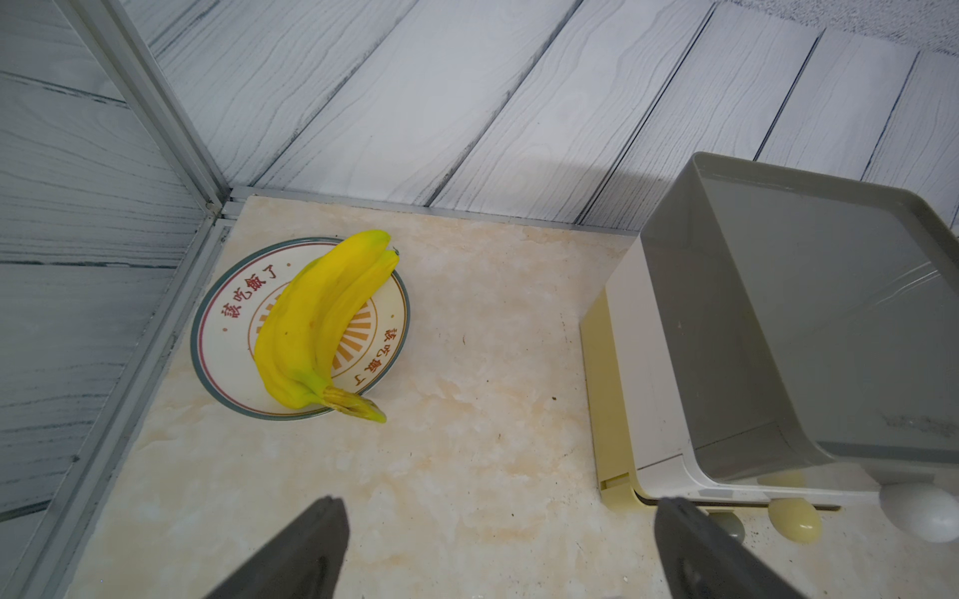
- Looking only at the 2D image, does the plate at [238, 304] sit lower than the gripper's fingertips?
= no
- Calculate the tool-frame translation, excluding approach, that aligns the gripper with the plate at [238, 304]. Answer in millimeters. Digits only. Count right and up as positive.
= [-259, -56]
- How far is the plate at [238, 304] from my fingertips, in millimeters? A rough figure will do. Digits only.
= 363
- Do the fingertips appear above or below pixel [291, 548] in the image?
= above
